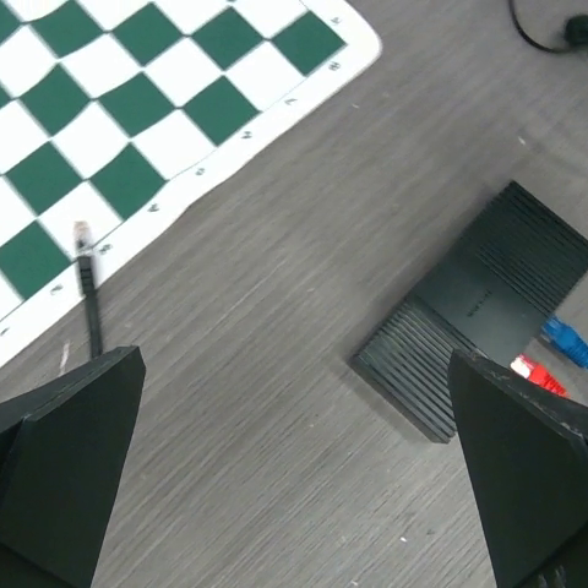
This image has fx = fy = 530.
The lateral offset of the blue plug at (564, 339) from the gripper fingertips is 147 millimetres right.
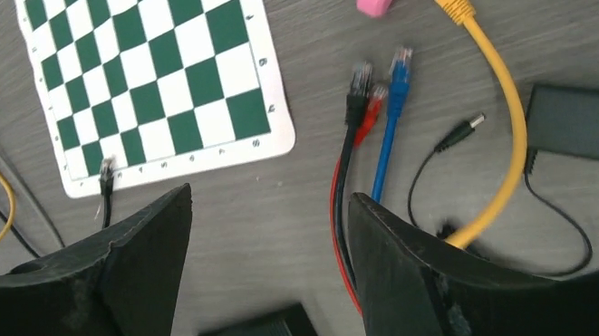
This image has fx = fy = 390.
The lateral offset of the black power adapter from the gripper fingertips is 158 millimetres right.
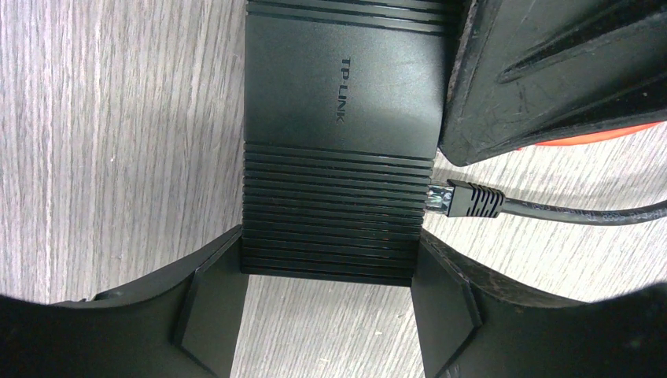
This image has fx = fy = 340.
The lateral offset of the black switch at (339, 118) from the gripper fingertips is 5 millimetres right.
